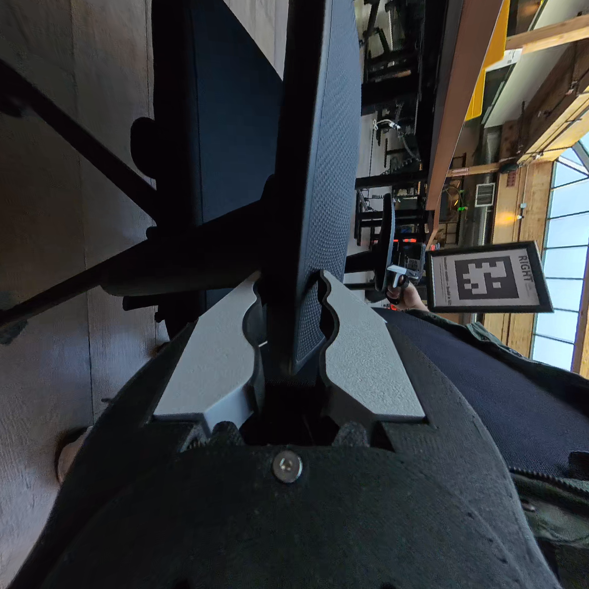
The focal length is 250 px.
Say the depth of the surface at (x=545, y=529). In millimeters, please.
Its depth is about 213 mm.
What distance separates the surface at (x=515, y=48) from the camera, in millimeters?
It's about 3490 mm away.
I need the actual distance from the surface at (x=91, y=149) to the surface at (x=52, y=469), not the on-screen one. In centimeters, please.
Approximately 66.6 cm.
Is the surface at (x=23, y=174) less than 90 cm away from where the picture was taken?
Yes.
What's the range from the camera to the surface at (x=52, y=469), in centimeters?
The camera is 54.0 cm from the surface at (x=52, y=469).
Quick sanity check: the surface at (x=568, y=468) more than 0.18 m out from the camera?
Yes.
